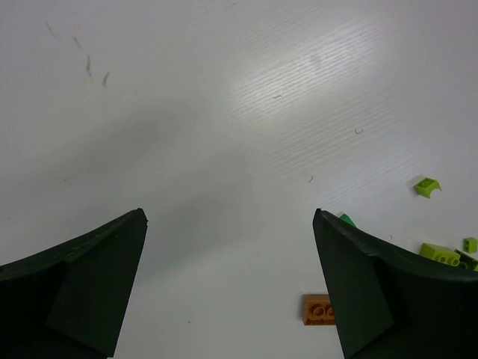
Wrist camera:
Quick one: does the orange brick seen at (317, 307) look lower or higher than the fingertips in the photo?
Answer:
Lower
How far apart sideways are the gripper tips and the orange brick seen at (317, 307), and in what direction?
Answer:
Right: 9.0 cm
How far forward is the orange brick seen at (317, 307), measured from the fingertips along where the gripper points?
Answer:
About 1.6 cm
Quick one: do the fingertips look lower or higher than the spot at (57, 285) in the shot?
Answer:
Higher
